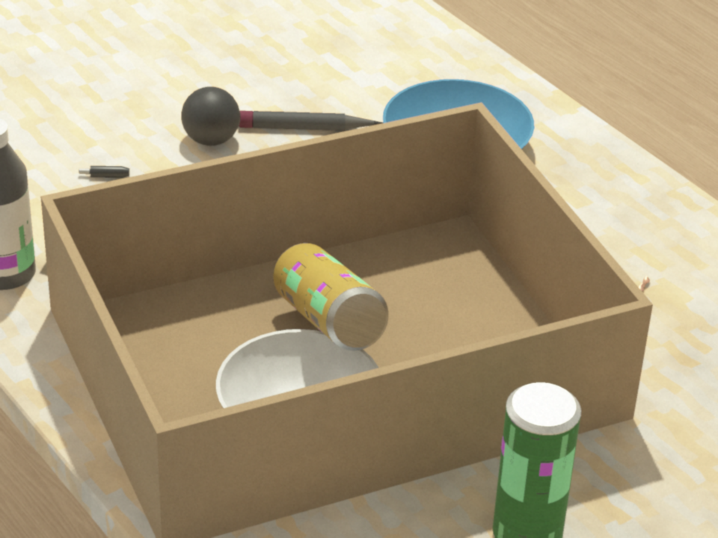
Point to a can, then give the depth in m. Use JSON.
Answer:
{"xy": [536, 462], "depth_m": 1.322}

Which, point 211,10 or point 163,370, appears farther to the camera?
point 211,10

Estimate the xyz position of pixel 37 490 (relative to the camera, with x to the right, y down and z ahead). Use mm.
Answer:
(-456, 315, 2652)

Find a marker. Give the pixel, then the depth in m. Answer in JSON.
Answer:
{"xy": [302, 120], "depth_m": 1.808}

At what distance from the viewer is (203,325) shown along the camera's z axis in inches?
62.19

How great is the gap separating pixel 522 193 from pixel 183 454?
0.42 metres

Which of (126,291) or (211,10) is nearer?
(126,291)

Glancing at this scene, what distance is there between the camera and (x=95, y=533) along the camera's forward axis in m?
2.59

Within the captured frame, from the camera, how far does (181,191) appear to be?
1.56m

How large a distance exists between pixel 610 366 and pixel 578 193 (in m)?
0.33

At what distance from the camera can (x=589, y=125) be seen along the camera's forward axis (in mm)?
1844

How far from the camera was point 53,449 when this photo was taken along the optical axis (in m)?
1.46

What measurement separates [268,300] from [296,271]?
0.08 m

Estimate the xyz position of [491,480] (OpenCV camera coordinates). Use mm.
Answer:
(102, 165, 1450)

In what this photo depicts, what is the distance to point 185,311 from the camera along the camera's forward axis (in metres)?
1.59

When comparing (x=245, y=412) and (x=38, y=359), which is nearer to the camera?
(x=245, y=412)

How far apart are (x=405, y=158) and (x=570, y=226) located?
7.43 inches

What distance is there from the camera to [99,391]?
1.47 meters

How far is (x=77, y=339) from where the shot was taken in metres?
1.51
